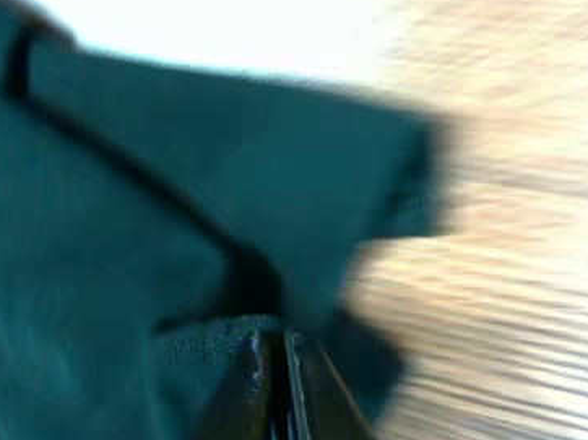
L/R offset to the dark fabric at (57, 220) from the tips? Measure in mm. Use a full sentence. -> The left/right gap between the gripper fingers and the dark fabric at (57, 220) measures 67 mm left.
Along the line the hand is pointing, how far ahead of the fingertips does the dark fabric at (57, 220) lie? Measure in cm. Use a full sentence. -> Moving straight along its axis, the tool tip reaches the level of the dark fabric at (57, 220) after 6.0 cm.
